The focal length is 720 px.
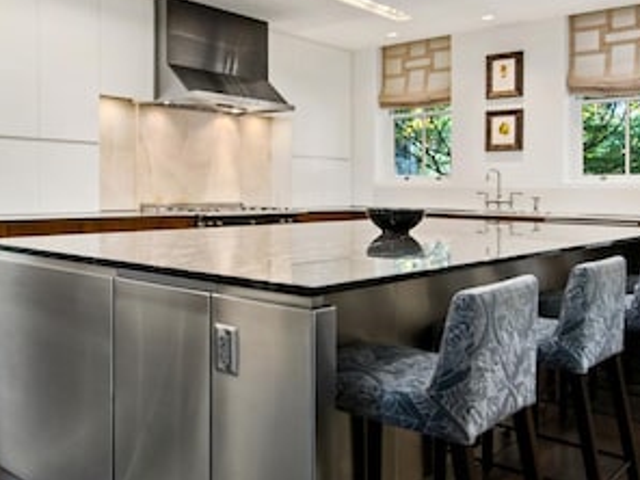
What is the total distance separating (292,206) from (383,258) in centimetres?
524

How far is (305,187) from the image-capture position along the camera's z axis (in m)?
7.60

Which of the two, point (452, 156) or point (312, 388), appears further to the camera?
point (452, 156)

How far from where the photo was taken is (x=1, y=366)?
2.42 meters

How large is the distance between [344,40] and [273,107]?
1.48 m

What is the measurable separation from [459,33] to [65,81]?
4017mm

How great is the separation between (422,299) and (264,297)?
3.56 ft

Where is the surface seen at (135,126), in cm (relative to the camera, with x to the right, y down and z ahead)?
(-155, -95, 588)

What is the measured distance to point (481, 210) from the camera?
7250mm

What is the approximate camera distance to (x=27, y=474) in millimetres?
2282

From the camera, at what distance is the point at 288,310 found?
1.57 metres

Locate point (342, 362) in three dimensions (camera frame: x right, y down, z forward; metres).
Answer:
(0.05, 0.32, 1.91)

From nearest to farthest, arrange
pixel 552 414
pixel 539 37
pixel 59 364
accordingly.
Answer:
pixel 59 364 < pixel 552 414 < pixel 539 37

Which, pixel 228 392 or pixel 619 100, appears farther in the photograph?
pixel 619 100

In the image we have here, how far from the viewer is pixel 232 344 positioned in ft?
5.48

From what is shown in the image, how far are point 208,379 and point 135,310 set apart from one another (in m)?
0.33

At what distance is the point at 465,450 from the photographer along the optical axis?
1.65 m

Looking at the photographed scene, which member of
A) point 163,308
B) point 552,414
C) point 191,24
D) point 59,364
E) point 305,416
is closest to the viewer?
point 305,416

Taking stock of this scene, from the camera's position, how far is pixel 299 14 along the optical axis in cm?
646

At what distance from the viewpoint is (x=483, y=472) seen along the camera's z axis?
2935mm

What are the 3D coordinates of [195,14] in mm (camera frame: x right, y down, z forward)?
(-1050, -1886, 5962)

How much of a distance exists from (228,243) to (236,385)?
0.99 metres
